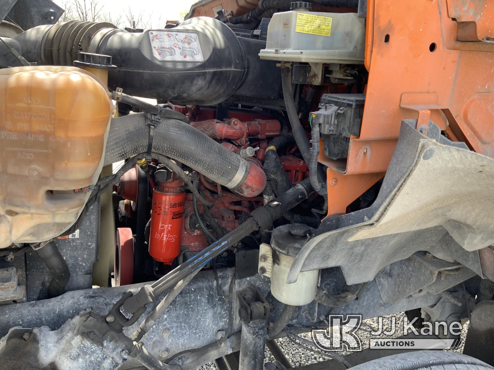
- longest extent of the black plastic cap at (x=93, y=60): 0.09 metres
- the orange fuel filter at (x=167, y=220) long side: 0.21 metres
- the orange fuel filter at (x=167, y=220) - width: 0.07 metres
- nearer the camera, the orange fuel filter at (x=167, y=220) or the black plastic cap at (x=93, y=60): the black plastic cap
